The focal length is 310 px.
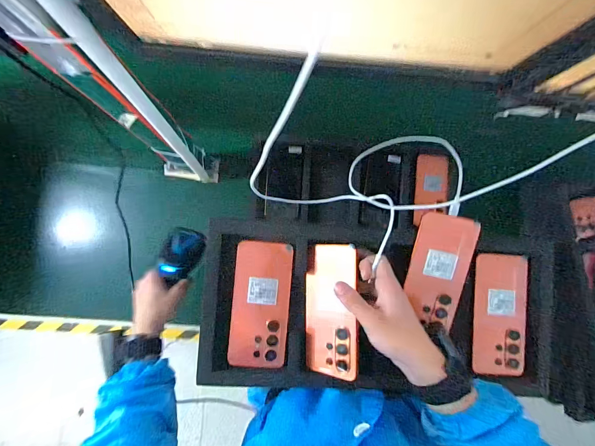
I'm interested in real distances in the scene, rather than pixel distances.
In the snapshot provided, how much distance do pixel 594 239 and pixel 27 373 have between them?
2023mm

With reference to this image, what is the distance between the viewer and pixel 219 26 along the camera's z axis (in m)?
0.289

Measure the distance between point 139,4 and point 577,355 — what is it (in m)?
0.850

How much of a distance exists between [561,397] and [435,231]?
0.522 metres

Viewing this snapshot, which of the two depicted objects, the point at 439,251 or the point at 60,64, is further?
the point at 439,251

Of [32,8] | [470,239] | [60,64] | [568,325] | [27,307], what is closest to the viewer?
[32,8]

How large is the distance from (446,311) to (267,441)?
0.923 feet

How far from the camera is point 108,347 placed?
0.458 m

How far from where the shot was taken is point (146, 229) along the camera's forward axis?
0.790m

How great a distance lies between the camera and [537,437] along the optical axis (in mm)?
300

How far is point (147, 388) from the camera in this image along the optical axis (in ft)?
1.365

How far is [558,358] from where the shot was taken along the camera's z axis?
61.7cm

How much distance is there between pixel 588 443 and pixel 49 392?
1884 millimetres

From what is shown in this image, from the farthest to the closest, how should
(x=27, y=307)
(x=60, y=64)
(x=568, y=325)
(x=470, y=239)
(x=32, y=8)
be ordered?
1. (x=27, y=307)
2. (x=568, y=325)
3. (x=470, y=239)
4. (x=60, y=64)
5. (x=32, y=8)

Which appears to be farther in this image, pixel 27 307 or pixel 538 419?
pixel 27 307

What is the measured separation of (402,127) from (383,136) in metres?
0.032

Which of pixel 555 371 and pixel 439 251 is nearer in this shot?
pixel 439 251

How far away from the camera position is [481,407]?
1.004 ft

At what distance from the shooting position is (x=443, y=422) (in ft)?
1.046

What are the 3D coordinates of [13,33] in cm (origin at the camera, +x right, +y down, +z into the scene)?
(-23.8, -15.9, 27.0)

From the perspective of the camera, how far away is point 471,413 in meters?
0.307

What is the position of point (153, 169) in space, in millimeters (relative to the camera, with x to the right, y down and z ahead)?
(-339, -127, 751)

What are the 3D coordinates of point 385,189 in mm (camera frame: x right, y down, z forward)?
(206, -78, 732)
